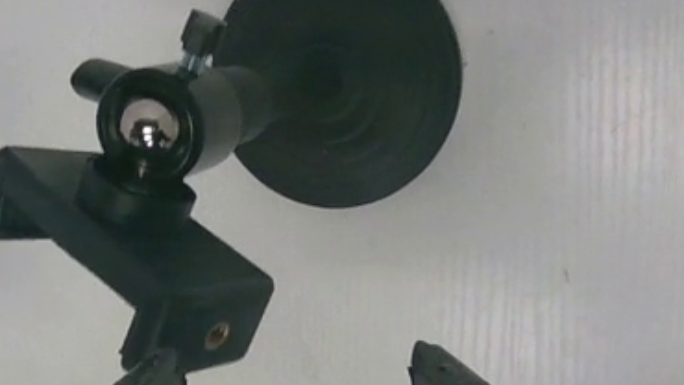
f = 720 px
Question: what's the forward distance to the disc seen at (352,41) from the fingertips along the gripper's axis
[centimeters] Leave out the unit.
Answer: 18.4

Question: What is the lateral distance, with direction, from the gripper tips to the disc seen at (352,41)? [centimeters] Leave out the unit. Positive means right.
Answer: +2.1

